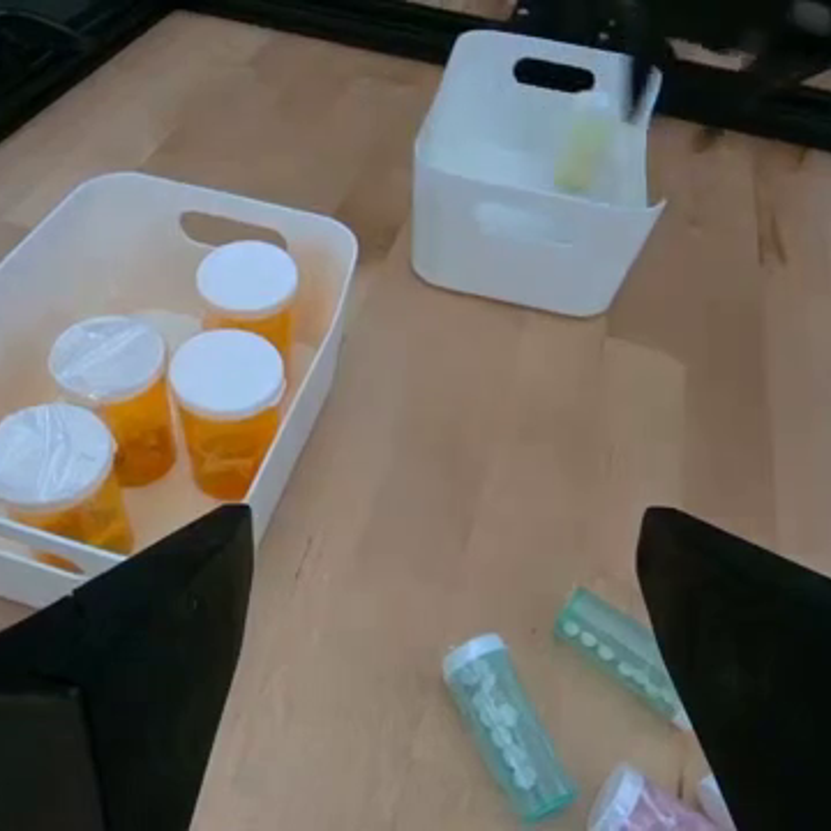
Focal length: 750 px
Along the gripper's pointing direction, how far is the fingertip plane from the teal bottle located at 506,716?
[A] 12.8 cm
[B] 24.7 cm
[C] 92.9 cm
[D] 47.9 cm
A
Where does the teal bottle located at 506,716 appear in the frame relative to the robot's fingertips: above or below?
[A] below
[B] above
A
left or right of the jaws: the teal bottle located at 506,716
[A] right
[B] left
A
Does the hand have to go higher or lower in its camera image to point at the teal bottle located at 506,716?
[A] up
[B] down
B
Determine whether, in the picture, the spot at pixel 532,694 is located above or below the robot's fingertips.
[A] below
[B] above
A
